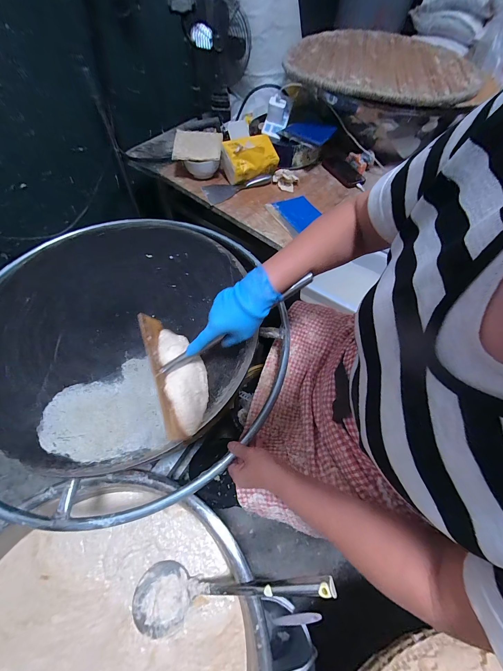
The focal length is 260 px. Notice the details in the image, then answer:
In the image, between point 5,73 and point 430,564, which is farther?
point 5,73

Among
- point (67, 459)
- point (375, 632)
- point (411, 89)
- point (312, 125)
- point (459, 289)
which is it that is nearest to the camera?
point (459, 289)

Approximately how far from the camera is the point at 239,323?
1.221ft

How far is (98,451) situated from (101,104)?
111.1 centimetres

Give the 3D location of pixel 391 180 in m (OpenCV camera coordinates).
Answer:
(0.167, -0.185, 0.306)

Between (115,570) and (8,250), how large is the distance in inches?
37.23

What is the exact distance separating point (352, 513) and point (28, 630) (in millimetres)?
627

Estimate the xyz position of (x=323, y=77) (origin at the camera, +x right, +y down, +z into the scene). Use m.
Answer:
(0.206, -0.738, 0.736)

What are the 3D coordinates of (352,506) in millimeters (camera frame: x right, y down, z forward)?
(130, 221, 332)

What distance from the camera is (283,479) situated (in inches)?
14.24

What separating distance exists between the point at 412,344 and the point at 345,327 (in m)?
0.327

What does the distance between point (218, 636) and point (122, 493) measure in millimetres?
322

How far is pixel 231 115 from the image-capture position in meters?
1.020

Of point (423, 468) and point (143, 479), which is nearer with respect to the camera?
point (423, 468)

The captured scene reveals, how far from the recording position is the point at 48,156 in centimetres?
84.5

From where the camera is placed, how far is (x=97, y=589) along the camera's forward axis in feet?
1.633

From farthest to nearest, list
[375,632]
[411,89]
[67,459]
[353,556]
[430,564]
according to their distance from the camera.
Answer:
[411,89] → [375,632] → [67,459] → [353,556] → [430,564]

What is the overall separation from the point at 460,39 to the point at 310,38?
40.13 inches

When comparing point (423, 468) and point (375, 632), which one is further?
point (375, 632)

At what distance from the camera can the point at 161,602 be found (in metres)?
0.503

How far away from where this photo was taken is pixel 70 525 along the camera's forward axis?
394 mm

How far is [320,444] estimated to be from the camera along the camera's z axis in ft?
1.561

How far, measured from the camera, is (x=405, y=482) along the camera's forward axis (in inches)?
9.11
